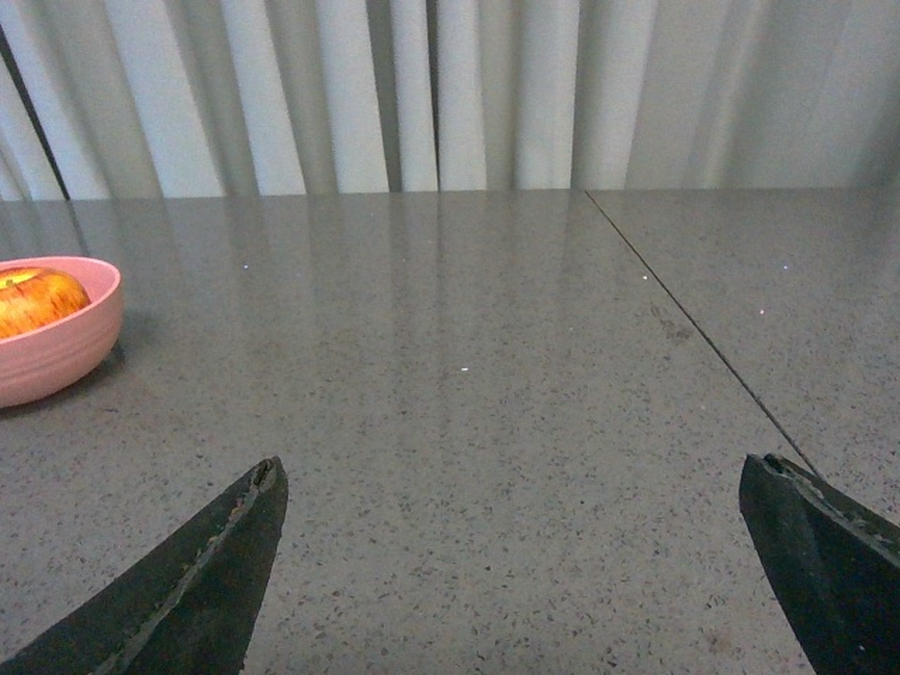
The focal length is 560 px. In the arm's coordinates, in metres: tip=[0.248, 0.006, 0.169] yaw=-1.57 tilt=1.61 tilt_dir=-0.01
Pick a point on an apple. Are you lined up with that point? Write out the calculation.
Apple: at (38, 296)
Spot straight below the gripper: below the picture
Offset right in the picture ≈ -0.258 m
Offset up in the picture ≈ 0.231 m
Picture right, in the arm's axes = (cos(yaw), sin(yaw)) = (cos(-1.57), sin(-1.57)) = (0.001, -1.000)
Picture up, in the arm's axes = (-sin(yaw), cos(yaw)) = (1.000, 0.001)
Move = offset right × picture right + offset up × picture up = -0.258 × (0.001, -1.000) + 0.231 × (1.000, 0.001) = (0.231, 0.258) m
New position = tip + move = (0.248, 0.006) + (0.231, 0.258) = (0.479, 0.264) m
Length of the move = √(0.231² + 0.258²) = 0.346 m
Lined up (within 0.02 m)? 0.346 ≥ 0.02, so no
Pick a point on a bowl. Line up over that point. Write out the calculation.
Bowl: at (42, 359)
Spot straight below the gripper: below the picture
Offset right in the picture ≈ -0.238 m
Offset up in the picture ≈ 0.191 m
Picture right, in the arm's axes = (cos(yaw), sin(yaw)) = (cos(-1.57), sin(-1.57)) = (0.001, -1.000)
Picture up, in the arm's axes = (-sin(yaw), cos(yaw)) = (1.000, 0.001)
Move = offset right × picture right + offset up × picture up = -0.238 × (0.001, -1.000) + 0.191 × (1.000, 0.001) = (0.191, 0.238) m
New position = tip + move = (0.248, 0.006) + (0.191, 0.238) = (0.439, 0.244) m
Length of the move = √(0.191² + 0.238²) = 0.305 m
Already lined up (within 0.02 m)? 0.305 ≥ 0.02, so no
